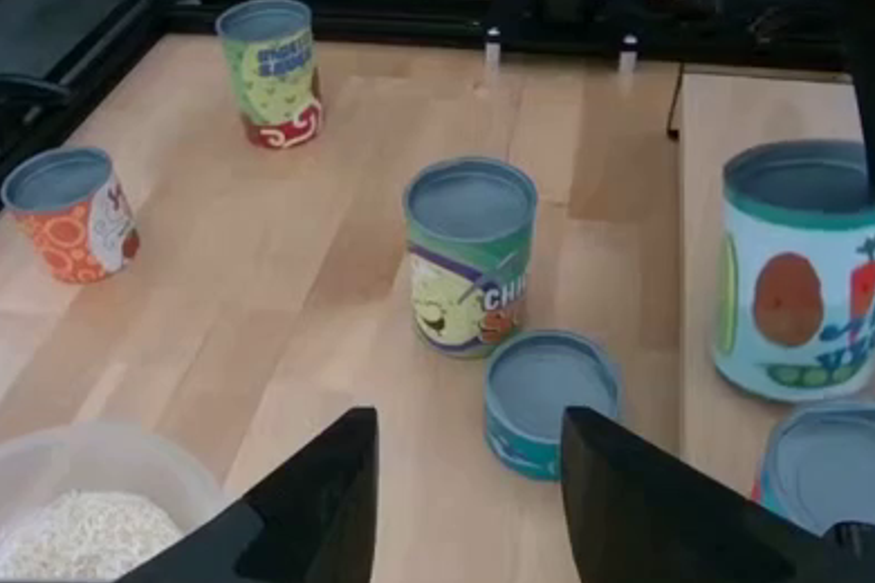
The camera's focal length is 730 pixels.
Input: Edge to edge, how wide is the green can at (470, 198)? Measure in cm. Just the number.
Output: 5.7
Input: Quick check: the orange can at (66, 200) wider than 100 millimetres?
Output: Nope.
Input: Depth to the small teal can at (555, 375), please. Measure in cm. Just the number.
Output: 34.3
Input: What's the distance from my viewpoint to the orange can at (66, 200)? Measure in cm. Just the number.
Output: 43.0
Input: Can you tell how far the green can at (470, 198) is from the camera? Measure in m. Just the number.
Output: 0.355
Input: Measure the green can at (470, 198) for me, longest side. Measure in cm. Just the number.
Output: 10.3
